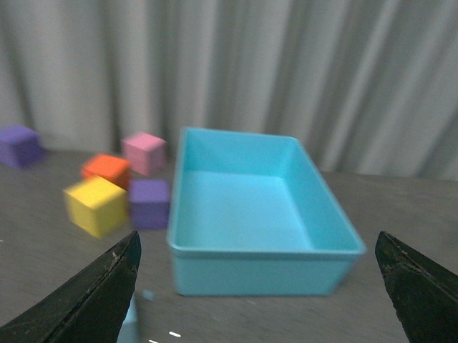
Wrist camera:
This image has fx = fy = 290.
[request] Advance the TCP 0.2 m along its approach direction: would it remain short of the turquoise bin at <260, 226>? (yes/no)
[reply] Yes
[request] Which way must you shift to be aligned with the turquoise bin at <260, 226>: left or right?
[reply] right
